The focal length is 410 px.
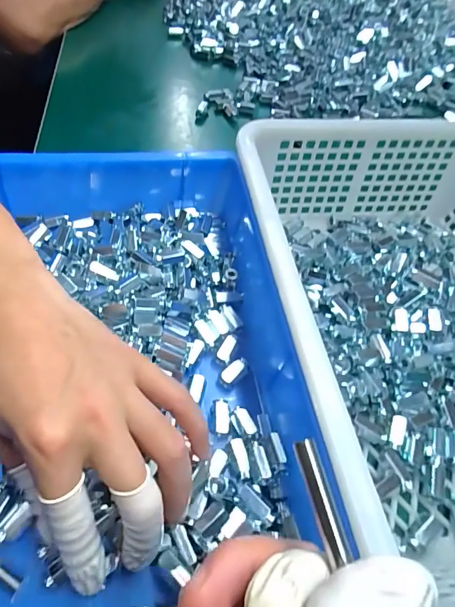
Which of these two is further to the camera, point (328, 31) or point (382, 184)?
point (328, 31)

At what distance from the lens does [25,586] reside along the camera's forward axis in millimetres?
199

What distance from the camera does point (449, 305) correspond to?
33.9 cm

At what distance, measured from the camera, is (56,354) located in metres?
0.188

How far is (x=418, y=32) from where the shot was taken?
591 mm

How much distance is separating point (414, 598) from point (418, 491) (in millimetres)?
173

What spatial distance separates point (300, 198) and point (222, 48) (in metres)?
0.313

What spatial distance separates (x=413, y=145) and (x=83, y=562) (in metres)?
0.374

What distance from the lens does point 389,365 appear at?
0.981 feet

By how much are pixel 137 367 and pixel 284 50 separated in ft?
1.798

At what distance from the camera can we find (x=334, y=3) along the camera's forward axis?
613 millimetres

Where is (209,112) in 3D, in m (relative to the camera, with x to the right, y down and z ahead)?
(-0.024, -0.226, 0.469)

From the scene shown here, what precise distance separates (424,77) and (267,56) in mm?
199

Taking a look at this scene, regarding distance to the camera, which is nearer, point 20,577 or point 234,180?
point 20,577

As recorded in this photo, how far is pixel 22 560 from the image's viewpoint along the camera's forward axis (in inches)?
8.05

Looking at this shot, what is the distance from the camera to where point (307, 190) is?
369 millimetres

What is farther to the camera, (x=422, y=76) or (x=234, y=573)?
(x=422, y=76)

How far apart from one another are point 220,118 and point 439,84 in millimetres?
303

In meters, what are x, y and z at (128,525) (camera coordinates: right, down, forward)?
(-0.045, 0.096, 0.183)

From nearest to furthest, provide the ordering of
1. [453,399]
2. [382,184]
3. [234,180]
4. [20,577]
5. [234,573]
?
[234,573]
[20,577]
[453,399]
[234,180]
[382,184]

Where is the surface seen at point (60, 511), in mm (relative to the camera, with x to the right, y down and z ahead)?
(-72, 88, 173)

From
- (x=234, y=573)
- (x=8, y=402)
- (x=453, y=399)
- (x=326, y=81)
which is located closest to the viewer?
(x=234, y=573)

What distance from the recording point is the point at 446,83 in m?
0.565
